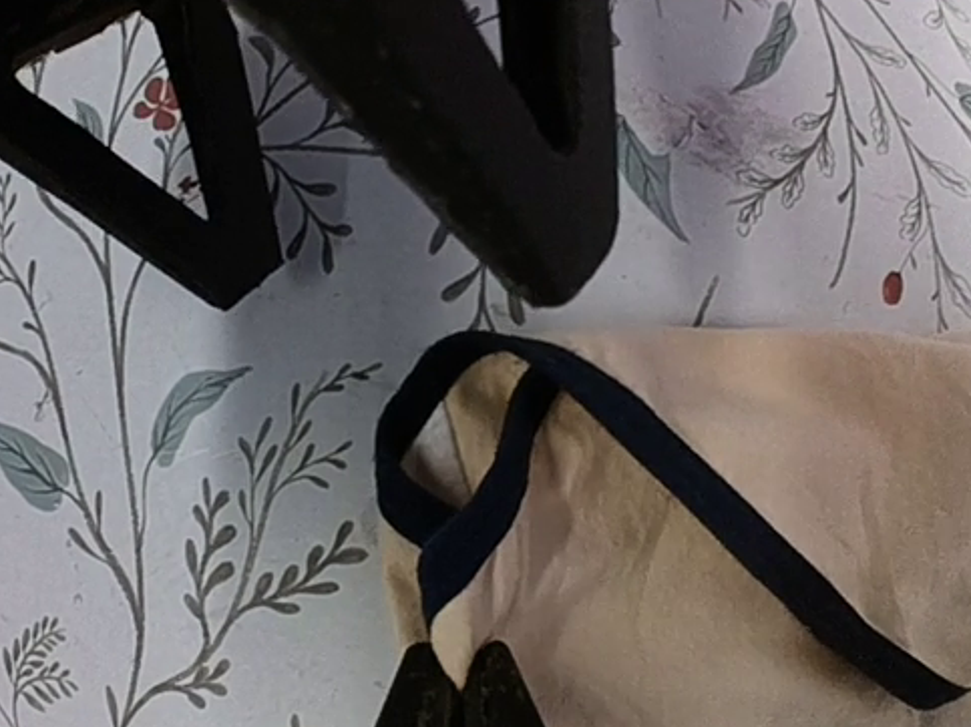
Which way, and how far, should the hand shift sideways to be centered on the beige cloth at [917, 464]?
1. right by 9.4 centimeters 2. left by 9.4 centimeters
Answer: 1
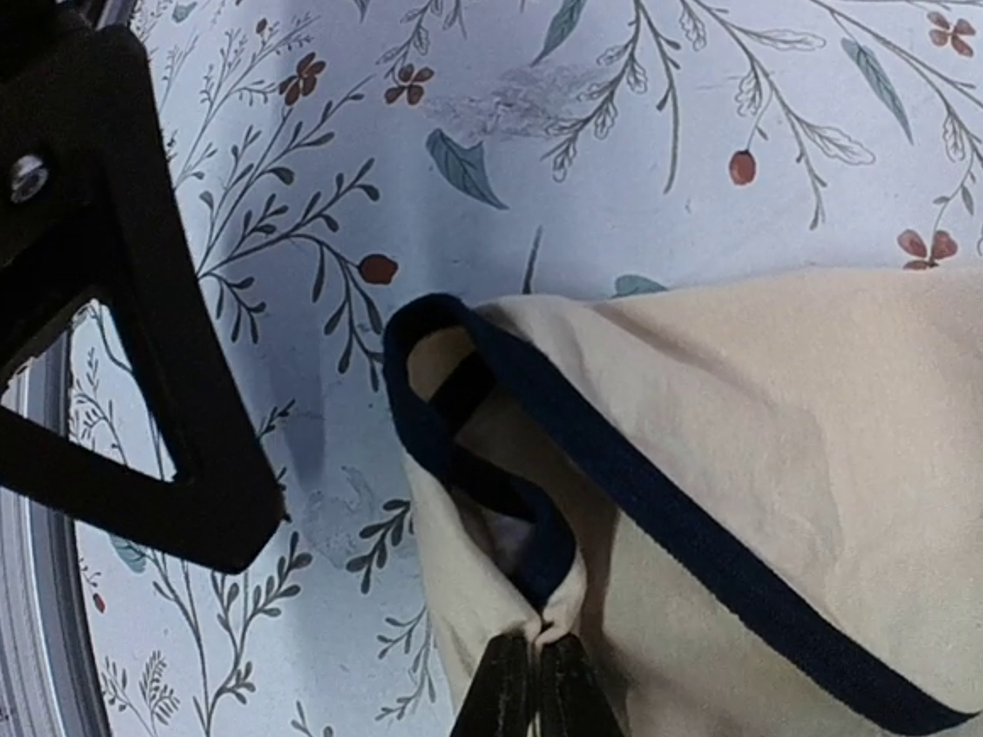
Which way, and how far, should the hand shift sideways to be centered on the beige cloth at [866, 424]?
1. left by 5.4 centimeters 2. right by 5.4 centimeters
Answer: 2
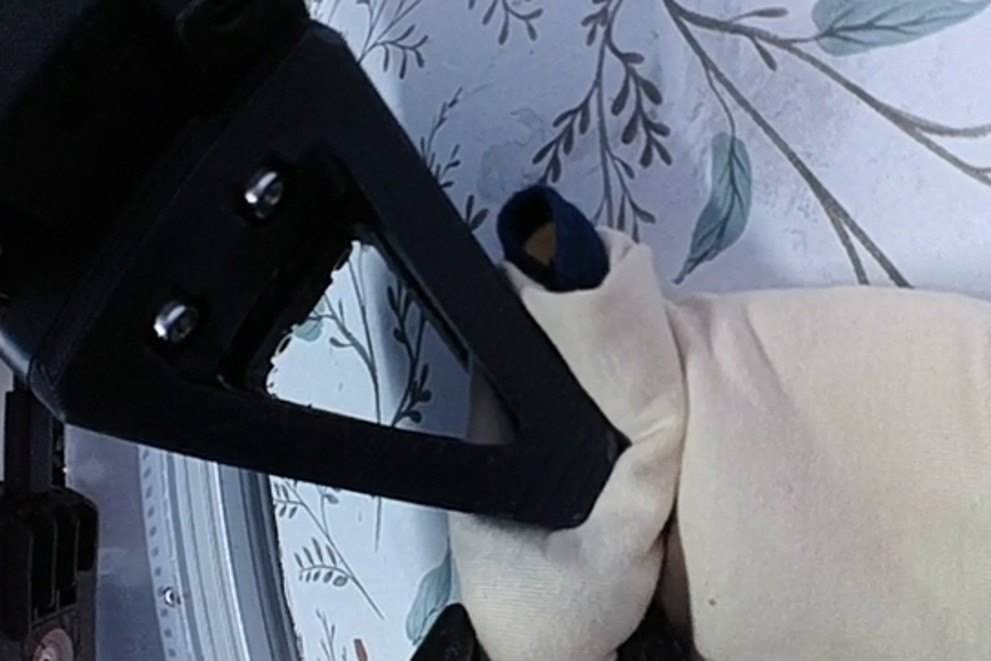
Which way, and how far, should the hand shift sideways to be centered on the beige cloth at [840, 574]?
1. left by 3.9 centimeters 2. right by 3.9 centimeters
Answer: 2
